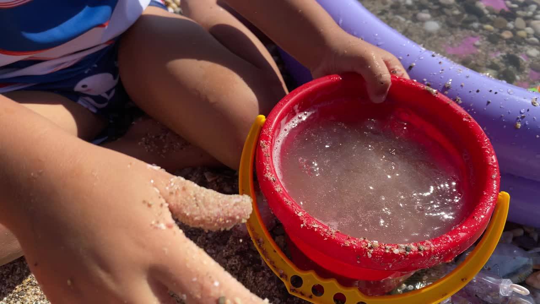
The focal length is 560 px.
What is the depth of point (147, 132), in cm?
55.6
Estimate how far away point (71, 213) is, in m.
0.299
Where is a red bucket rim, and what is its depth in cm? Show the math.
Pixel: (364, 245)
Opposite edges: (258, 163), (485, 228)
Size in the image = √((485 - 258)² + (228 - 163)²) = 236 px
True size ≈ 16.5 cm
Depth = focal length · true size / size in the image = 560 · 16.5 / 236 = 39.2 cm
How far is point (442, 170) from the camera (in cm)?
46.3
